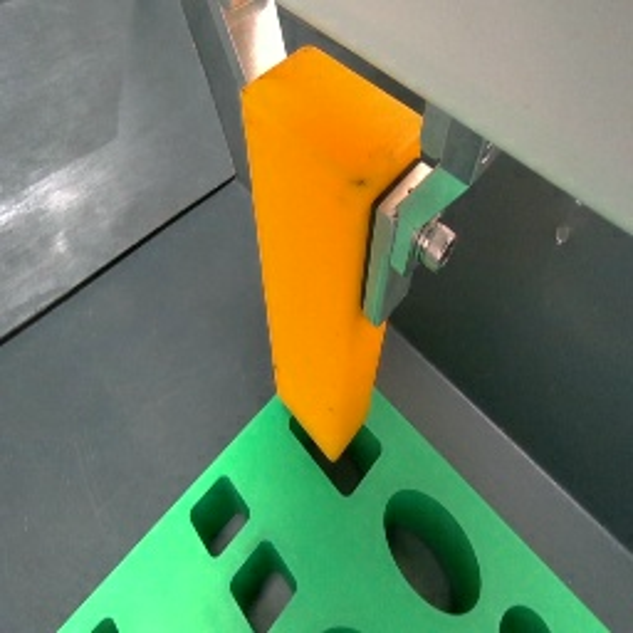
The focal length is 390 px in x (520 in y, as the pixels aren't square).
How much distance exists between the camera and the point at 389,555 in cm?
20.5

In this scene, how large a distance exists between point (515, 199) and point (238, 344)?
22.8cm

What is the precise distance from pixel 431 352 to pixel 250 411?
15.2 cm

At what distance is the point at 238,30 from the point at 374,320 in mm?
88

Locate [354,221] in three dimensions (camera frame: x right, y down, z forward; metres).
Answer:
(0.014, -0.021, 0.116)

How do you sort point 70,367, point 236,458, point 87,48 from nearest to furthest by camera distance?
point 236,458 → point 70,367 → point 87,48

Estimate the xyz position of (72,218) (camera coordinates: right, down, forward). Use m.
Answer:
(-0.232, -0.072, 0.375)

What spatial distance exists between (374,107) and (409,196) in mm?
27

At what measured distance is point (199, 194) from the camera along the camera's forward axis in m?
0.432

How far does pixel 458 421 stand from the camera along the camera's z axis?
295 mm

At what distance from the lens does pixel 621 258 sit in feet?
0.696

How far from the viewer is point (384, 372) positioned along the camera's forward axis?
0.319 meters

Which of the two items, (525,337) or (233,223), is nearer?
(525,337)

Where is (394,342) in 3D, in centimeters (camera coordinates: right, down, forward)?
(7.3, 1.7, 33.3)

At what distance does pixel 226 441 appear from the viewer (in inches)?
11.63

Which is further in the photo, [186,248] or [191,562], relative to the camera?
[186,248]

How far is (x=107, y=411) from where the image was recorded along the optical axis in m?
0.312

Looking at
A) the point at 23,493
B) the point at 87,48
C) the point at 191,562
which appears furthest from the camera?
the point at 87,48

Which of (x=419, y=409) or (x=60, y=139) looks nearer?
(x=419, y=409)

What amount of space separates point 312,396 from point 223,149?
315 mm

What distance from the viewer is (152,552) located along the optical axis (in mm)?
211

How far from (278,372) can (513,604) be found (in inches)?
6.00

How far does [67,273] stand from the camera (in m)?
0.371
